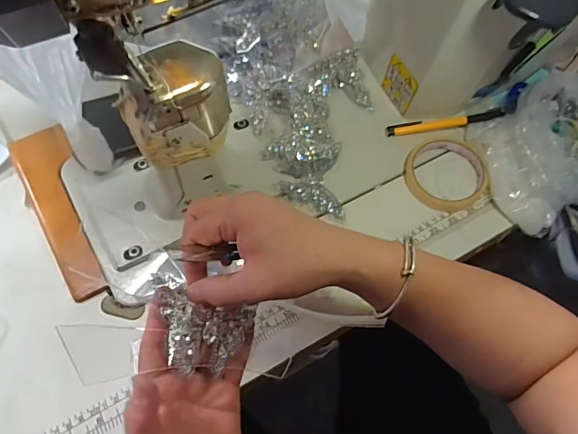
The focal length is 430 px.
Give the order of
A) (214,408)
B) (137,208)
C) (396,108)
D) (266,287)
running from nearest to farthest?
1. (266,287)
2. (214,408)
3. (137,208)
4. (396,108)

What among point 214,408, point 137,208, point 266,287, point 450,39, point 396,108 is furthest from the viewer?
point 396,108

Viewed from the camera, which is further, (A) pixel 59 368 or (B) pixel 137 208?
(B) pixel 137 208

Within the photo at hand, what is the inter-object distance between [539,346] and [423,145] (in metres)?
0.262

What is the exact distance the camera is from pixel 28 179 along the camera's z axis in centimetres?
46.8

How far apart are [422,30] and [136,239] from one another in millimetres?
350

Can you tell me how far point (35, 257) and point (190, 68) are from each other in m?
0.265

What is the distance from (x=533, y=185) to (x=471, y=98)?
12.8 cm

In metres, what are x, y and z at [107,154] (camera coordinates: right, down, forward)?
(-0.180, -0.062, 0.449)

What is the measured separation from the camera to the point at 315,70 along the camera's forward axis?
48.7cm

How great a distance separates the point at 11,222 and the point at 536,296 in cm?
49.4

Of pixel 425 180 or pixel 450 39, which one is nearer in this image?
pixel 450 39

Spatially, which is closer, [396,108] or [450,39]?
[450,39]

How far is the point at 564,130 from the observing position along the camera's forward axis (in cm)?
47.2

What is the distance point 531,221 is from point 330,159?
0.227 m

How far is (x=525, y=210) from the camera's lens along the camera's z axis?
0.443 m

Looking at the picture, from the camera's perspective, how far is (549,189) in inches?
16.40

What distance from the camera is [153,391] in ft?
0.861

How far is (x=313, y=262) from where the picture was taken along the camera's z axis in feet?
0.900

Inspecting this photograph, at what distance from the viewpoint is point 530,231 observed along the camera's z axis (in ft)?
1.464

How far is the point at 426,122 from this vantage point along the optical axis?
19.69 inches

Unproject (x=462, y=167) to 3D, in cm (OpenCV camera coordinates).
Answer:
(20.0, -5.7, 48.4)

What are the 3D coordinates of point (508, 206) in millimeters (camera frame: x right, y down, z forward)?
(238, -11, 453)
